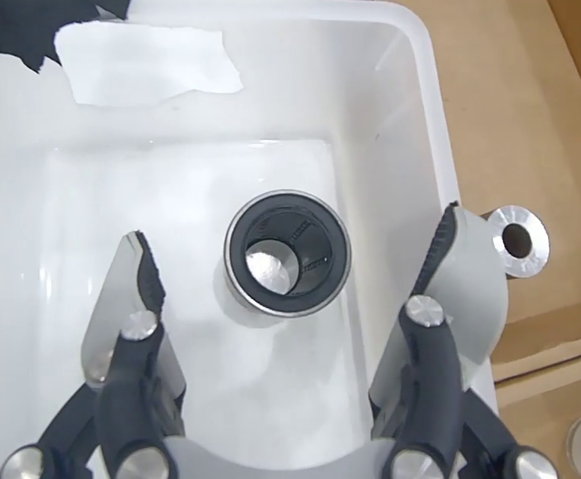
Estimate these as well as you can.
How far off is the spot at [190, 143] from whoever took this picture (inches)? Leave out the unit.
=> 8.6
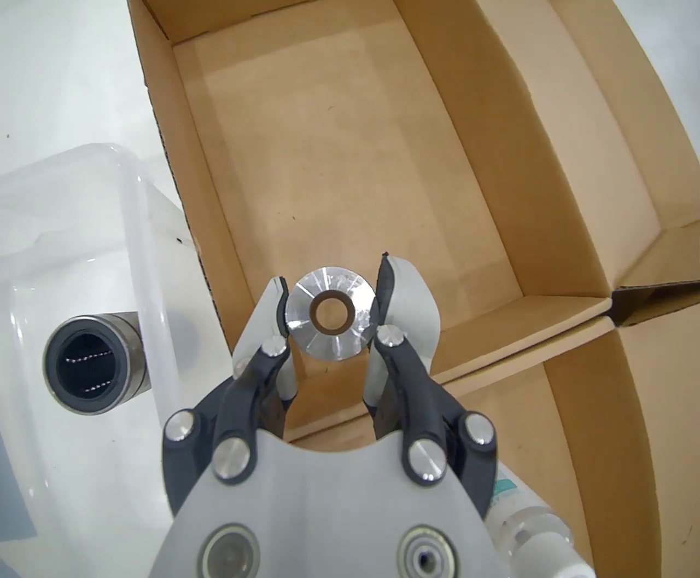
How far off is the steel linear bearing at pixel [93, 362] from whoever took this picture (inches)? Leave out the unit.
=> 5.4
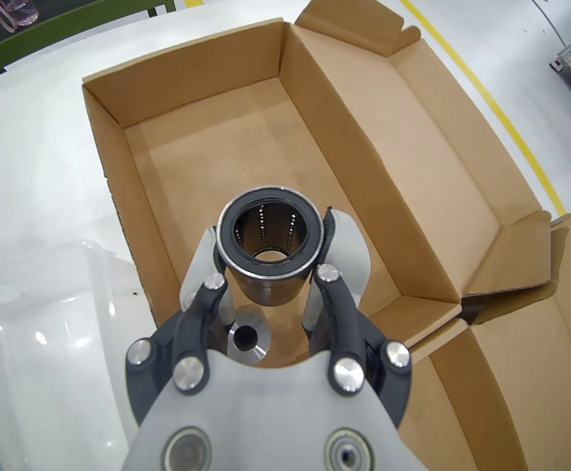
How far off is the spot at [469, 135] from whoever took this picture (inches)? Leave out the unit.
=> 11.0
